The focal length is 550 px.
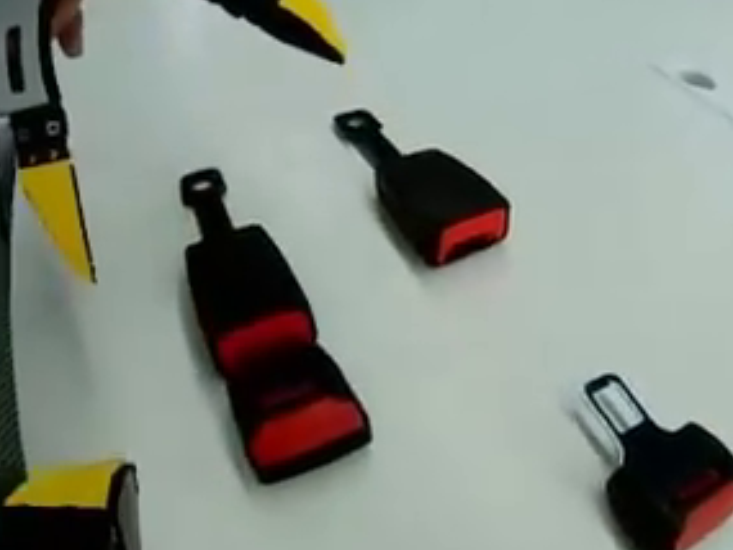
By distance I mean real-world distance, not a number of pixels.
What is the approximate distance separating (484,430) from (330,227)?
15.2 centimetres

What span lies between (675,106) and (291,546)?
0.488m

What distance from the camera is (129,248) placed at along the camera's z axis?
0.311m

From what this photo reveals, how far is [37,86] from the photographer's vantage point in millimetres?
172

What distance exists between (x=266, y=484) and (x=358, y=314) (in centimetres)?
10.3

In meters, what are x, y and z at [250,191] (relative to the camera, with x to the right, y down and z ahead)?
(-0.075, -0.053, 0.346)

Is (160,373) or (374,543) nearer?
(374,543)

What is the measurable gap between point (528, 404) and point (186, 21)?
1.794ft

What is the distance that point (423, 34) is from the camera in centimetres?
51.3

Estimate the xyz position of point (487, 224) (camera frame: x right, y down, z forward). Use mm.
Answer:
(66, -27, 292)

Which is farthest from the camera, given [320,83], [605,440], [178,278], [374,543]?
[320,83]

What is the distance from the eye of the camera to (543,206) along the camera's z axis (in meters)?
0.339

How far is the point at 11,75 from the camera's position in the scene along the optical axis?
166mm

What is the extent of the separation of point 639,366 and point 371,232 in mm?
168

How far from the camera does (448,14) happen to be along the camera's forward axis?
1.830 ft

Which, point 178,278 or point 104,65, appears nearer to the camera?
point 178,278

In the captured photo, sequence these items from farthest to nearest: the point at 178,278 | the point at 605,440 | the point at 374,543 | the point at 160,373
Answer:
the point at 178,278 > the point at 160,373 > the point at 605,440 > the point at 374,543

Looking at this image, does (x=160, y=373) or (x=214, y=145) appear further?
(x=214, y=145)

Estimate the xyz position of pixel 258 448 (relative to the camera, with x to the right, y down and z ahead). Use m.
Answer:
(-0.042, 0.066, 0.200)

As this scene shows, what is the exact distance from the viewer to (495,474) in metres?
0.220

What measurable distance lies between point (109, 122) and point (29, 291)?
0.591 ft

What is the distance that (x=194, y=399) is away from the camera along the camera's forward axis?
0.244m

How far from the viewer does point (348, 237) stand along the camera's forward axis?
0.318m
